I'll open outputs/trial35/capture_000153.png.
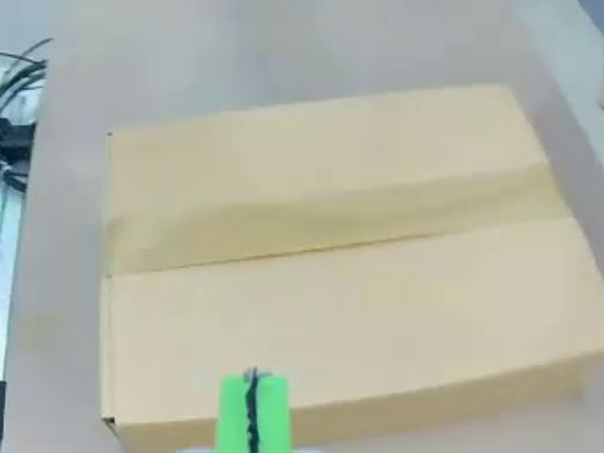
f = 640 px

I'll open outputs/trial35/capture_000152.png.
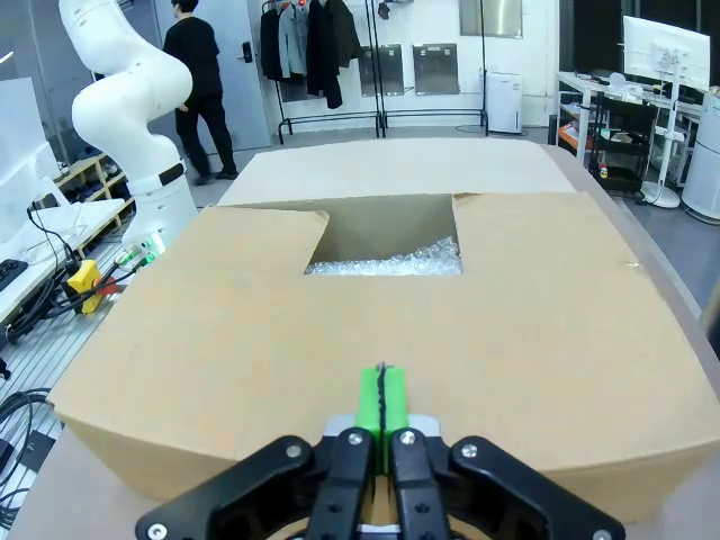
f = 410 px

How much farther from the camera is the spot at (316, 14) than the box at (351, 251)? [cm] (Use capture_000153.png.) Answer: My estimate is 31.6cm.
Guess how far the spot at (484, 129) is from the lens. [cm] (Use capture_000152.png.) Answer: 359.6cm.
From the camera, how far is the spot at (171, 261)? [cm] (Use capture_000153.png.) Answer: Roughly 42.2cm from the viewpoint.
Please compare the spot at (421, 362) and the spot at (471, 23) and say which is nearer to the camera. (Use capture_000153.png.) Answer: Going with the spot at (421, 362).
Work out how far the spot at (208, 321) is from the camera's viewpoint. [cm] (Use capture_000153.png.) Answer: 39.8cm.
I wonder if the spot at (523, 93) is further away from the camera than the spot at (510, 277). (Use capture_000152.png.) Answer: Yes.
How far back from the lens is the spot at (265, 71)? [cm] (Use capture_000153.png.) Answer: Somewhere near 68.7cm.
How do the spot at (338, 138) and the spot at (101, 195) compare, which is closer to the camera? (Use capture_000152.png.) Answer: Looks like the spot at (101, 195).
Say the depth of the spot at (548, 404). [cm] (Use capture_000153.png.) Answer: Estimated at 48.0cm.
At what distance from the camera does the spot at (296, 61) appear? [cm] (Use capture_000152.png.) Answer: I'd estimate 335.4cm.
